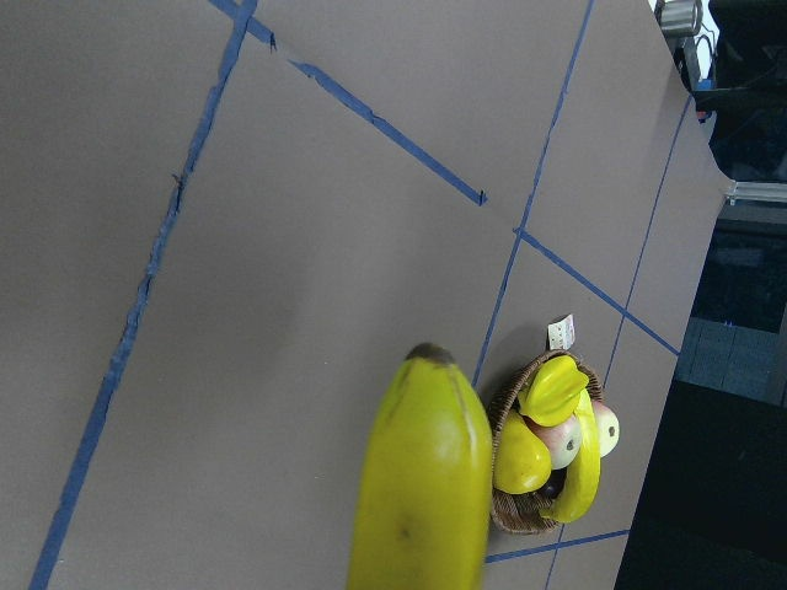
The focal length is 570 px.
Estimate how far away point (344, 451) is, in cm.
49.8
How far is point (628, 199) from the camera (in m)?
0.879
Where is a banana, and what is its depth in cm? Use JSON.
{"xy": [424, 498], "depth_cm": 12.9}
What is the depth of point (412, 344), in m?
0.542
